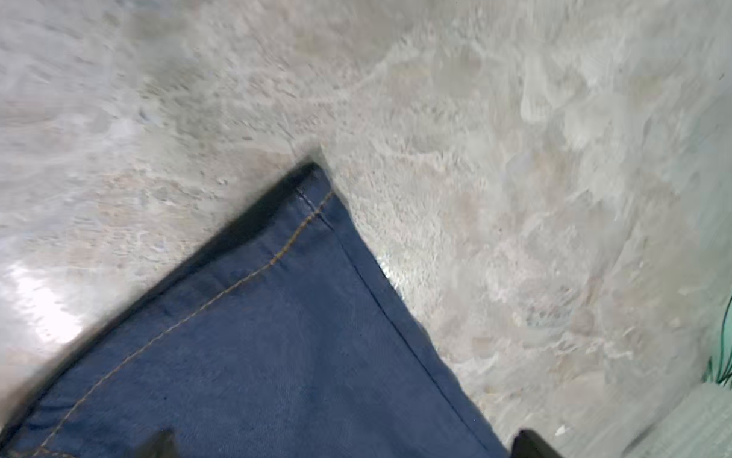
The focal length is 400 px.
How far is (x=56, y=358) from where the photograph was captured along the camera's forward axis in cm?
14.9

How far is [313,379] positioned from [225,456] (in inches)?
2.26

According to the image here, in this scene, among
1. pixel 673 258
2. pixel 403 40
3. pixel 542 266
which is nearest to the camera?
pixel 403 40

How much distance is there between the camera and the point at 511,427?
0.38 metres

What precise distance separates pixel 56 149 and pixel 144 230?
0.04 meters

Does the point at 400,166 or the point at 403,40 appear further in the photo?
the point at 400,166

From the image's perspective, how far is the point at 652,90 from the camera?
27.4 centimetres

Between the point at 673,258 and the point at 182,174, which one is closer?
the point at 182,174

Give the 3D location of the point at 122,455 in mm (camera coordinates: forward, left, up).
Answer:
(178, 109, -94)

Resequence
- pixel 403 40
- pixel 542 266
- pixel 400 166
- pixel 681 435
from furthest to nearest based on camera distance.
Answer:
pixel 681 435 → pixel 542 266 → pixel 400 166 → pixel 403 40

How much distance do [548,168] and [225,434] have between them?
0.753ft

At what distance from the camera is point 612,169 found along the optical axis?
0.943 feet

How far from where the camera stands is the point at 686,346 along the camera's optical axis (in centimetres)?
55.5

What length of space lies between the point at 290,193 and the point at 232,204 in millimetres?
24

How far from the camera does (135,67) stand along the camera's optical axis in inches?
4.84

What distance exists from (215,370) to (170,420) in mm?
30

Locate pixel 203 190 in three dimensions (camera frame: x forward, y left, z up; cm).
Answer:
(15.1, 6.2, 1.4)

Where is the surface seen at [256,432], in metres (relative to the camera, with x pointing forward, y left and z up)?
(0.215, 0.058, -0.100)

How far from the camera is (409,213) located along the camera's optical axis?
0.688 ft

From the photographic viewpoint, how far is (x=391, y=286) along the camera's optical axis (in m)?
0.22

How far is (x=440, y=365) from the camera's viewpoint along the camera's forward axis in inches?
10.91

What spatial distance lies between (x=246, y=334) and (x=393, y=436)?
5.94 inches

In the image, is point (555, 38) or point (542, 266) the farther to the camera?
point (542, 266)
